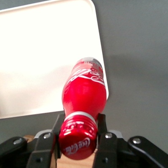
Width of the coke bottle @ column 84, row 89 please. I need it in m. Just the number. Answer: 0.036
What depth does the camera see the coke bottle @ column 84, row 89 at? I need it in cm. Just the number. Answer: 14.9
